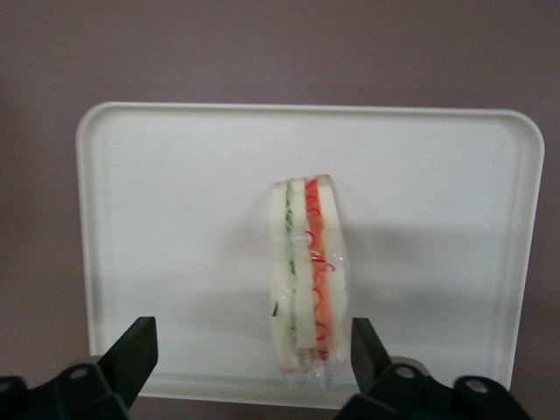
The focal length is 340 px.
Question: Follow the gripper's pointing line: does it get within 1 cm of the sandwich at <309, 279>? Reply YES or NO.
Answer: NO

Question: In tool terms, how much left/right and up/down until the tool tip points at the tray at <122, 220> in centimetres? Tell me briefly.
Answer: Shift 12.9 cm left and 2.4 cm up.

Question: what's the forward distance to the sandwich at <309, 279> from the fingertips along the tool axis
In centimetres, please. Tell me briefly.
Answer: Something like 5.8 cm.

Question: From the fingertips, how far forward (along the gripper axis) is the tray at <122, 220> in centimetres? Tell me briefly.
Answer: Approx. 14.3 cm.

